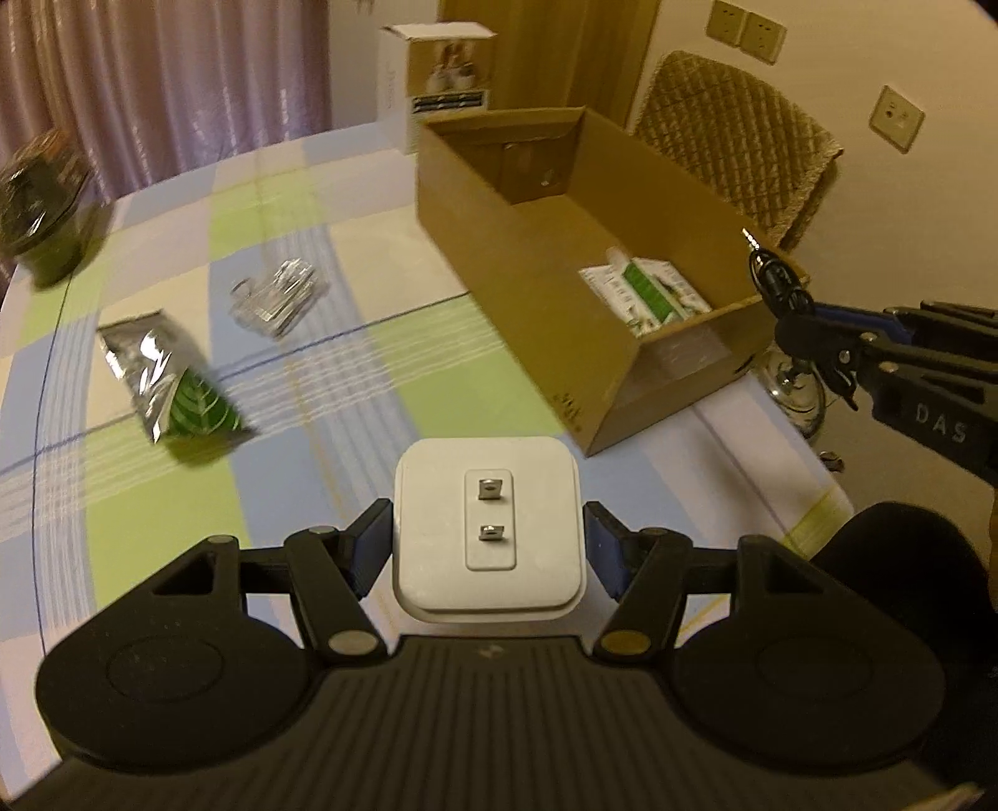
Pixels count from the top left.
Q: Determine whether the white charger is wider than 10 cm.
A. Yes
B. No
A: B.
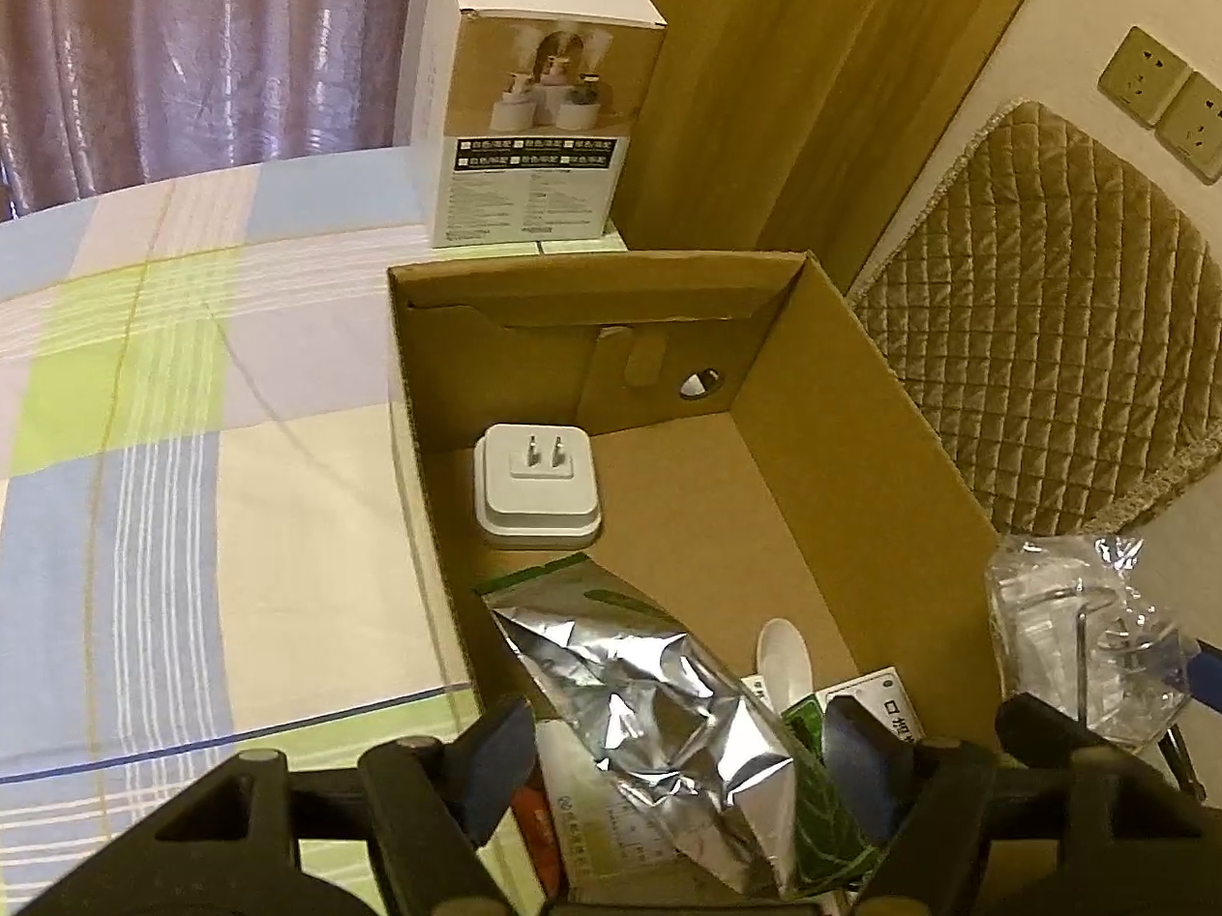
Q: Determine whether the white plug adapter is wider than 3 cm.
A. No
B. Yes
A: B.
